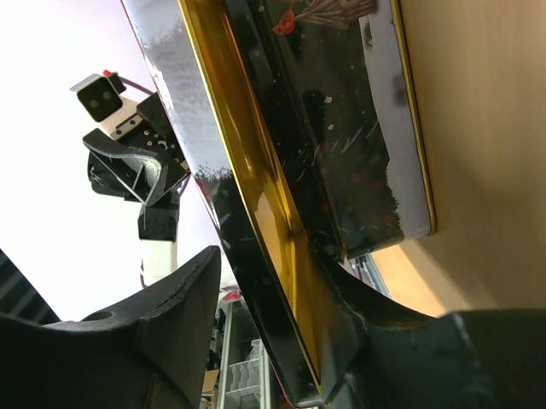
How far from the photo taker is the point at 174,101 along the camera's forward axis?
0.104m

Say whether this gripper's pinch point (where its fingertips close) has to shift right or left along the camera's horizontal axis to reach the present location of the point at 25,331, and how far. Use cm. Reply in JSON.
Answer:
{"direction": "left", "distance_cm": 2.1}

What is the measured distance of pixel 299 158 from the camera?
15.4cm

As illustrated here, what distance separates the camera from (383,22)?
131 millimetres

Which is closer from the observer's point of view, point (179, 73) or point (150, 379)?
point (150, 379)

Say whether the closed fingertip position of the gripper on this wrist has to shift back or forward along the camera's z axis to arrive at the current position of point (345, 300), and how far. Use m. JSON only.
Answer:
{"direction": "back", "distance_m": 0.066}

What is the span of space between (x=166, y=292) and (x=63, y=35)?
2.668 feet

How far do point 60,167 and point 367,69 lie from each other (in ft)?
2.897

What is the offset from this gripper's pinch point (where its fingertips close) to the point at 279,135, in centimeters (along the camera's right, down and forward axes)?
(0.7, -5.1, 0.1)

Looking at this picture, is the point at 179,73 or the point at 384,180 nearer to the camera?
the point at 179,73

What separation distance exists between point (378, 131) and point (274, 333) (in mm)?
96

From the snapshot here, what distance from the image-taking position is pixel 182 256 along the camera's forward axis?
3.145 ft

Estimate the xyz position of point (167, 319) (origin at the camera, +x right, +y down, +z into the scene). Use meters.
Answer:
(-0.023, 0.024, 0.071)

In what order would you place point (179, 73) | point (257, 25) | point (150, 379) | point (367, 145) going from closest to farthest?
1. point (150, 379)
2. point (179, 73)
3. point (257, 25)
4. point (367, 145)

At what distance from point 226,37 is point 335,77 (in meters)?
0.047

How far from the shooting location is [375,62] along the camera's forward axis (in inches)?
5.41

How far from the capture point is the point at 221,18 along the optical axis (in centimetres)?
12.2

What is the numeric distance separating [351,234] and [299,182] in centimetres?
3.9

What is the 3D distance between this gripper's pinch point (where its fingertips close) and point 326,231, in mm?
38

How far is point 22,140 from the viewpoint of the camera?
782mm

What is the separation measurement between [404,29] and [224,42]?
0.071 m

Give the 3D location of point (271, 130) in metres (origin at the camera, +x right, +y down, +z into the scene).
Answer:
(-0.001, -0.034, 0.149)

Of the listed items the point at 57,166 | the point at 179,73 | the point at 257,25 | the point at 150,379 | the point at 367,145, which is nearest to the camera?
the point at 150,379

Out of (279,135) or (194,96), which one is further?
(279,135)

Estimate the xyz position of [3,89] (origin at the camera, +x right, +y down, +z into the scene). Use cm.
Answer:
(-59.2, -25.8, 72.9)

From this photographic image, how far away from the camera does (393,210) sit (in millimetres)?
165

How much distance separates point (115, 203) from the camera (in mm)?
871
